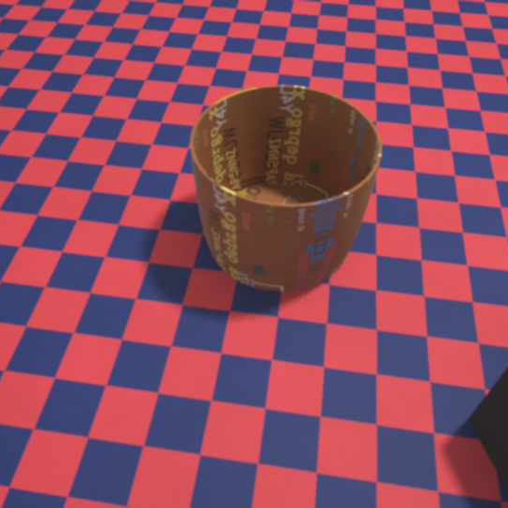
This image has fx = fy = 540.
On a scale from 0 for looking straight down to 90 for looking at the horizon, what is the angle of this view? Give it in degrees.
40 deg
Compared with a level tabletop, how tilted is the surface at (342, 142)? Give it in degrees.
88 deg
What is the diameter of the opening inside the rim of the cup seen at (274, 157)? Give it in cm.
9 centimetres
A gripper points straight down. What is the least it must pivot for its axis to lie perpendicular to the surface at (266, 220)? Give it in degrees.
89 deg
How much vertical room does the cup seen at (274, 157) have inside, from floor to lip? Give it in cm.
7 centimetres
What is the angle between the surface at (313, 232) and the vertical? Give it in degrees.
1 deg
